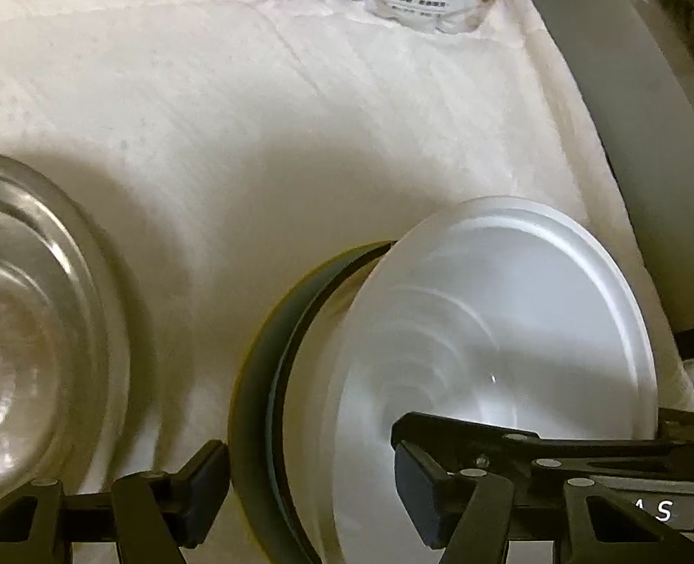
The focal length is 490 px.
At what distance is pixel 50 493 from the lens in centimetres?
7.7

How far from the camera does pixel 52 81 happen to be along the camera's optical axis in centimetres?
23.5

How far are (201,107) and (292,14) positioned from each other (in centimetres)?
10.9

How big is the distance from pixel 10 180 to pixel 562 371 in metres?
0.23

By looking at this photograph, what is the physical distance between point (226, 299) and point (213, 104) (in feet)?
0.39

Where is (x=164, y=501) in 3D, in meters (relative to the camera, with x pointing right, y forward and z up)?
(-0.037, 0.088, -0.044)

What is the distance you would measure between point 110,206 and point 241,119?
90 mm

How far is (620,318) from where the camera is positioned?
15.9 centimetres

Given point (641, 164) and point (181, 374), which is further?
point (641, 164)

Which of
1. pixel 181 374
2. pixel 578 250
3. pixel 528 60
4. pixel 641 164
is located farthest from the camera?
pixel 528 60

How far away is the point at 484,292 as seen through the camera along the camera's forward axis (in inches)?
7.24

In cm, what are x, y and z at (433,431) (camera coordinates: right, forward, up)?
(2.8, 15.4, -4.8)

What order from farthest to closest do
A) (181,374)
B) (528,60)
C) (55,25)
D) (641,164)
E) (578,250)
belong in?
(528,60), (641,164), (55,25), (181,374), (578,250)

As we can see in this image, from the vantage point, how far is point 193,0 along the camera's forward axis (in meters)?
0.28

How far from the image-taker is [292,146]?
27.6 centimetres

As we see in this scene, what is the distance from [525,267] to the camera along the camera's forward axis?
16.6 cm

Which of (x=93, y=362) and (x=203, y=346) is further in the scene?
(x=203, y=346)

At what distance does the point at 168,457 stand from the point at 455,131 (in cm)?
26.9

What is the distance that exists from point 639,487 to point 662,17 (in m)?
0.34

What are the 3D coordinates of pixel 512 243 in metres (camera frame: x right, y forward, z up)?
(0.054, 0.156, 0.013)

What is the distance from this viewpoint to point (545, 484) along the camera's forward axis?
0.389 ft

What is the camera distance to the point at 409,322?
189 millimetres

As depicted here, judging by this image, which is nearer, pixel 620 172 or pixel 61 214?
pixel 61 214
